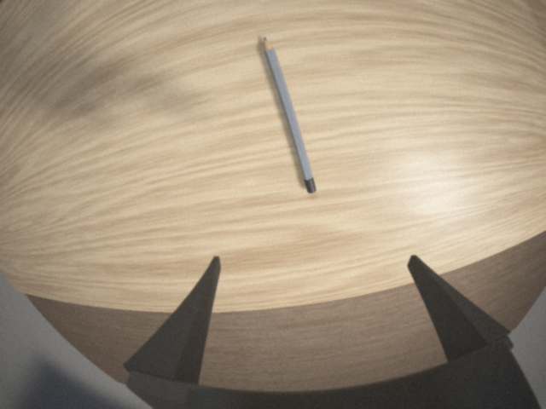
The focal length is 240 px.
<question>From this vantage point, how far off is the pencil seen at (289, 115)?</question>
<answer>0.186 metres</answer>
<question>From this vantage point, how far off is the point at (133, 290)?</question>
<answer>0.309 metres</answer>
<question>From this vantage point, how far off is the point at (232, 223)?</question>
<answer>0.246 metres</answer>
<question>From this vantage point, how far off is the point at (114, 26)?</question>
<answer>0.146 metres</answer>
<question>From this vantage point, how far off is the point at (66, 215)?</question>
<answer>0.247 metres</answer>
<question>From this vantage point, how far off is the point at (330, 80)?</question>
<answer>0.178 metres</answer>
